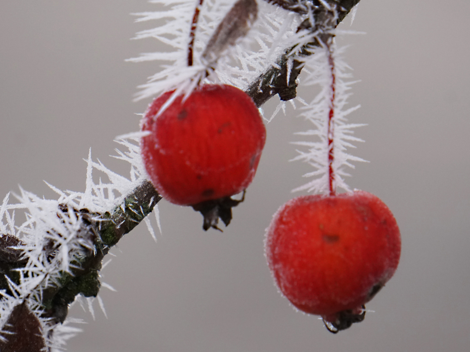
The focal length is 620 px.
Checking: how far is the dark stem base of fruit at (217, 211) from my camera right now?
about 7.6cm
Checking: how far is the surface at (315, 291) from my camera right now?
about 7.5cm
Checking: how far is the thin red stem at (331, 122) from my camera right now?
about 7.9cm
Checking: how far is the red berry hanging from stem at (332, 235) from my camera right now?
about 7.6cm
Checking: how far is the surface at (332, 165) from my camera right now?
about 8.2cm
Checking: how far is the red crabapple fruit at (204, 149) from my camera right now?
about 7.0cm
